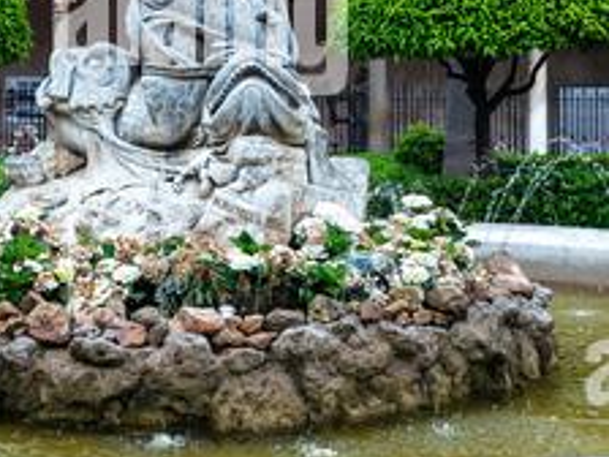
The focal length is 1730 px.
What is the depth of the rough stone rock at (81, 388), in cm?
620.3
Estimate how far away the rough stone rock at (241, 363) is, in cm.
618.4
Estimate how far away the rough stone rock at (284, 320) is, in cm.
638.7
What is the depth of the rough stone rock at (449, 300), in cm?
676.0
